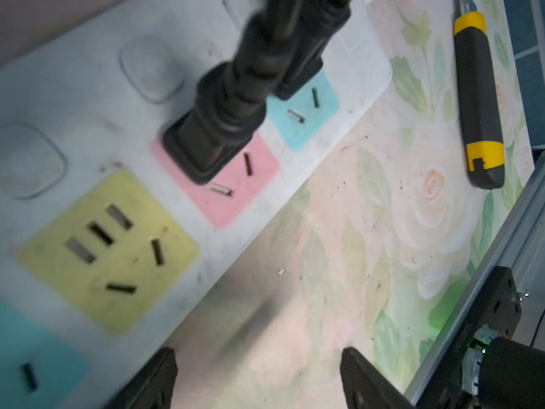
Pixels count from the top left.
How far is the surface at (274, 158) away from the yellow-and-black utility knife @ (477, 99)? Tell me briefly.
The real-world distance between the surface at (274, 158) and the yellow-and-black utility knife @ (477, 99) is approximately 21.5cm.
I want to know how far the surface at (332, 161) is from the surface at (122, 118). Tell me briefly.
The surface at (122, 118) lies at a distance from the surface at (332, 161) of about 10.9cm.
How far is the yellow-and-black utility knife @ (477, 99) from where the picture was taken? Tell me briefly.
The range from the camera to the yellow-and-black utility knife @ (477, 99) is 20.8cm.
